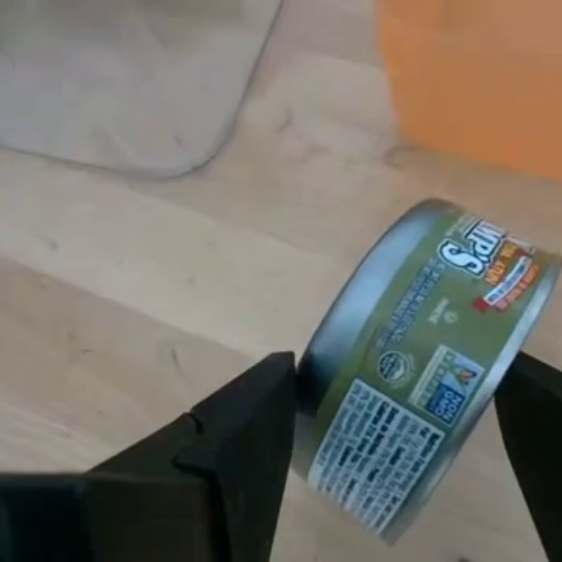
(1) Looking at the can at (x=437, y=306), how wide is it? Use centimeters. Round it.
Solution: Around 4 cm, I'd say.
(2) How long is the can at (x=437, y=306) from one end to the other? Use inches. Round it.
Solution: I make the can at (x=437, y=306) about 3 in.
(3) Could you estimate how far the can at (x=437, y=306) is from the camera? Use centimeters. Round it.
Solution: 10 cm from the camera.
